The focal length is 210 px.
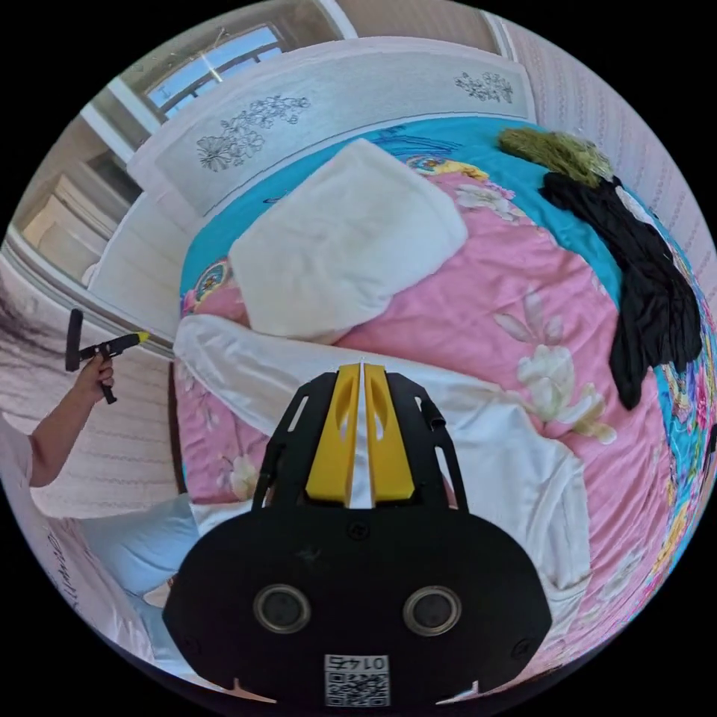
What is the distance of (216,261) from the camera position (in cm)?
56.1

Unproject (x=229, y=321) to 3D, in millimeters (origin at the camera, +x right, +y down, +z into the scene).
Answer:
(-284, -99, 402)

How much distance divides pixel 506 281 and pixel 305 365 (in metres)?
0.33

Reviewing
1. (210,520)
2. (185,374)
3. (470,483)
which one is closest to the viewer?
(470,483)

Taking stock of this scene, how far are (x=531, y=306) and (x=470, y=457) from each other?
23.2 cm

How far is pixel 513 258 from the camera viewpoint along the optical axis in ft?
0.88

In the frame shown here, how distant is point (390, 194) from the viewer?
20.8 cm

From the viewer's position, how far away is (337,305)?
0.26 m

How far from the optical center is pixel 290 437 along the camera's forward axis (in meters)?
0.07

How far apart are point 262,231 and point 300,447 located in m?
0.37

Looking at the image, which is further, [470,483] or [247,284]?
[247,284]

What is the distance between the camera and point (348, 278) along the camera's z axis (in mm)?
244

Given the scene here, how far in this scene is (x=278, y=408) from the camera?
0.31 meters

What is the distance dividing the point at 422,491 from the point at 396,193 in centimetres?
29.2

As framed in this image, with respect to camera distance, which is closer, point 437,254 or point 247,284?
point 437,254

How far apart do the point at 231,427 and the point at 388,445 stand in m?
0.37

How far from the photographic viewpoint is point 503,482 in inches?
8.21

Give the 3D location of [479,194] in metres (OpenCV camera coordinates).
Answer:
(0.267, -0.387, 0.331)

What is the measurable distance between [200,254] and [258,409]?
0.75 m

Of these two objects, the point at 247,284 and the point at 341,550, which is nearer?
the point at 341,550

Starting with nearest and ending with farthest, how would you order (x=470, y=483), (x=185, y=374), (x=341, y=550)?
(x=341, y=550)
(x=470, y=483)
(x=185, y=374)

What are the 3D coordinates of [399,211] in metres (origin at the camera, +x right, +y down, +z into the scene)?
(0.047, -0.184, 0.208)

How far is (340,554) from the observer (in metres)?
0.04
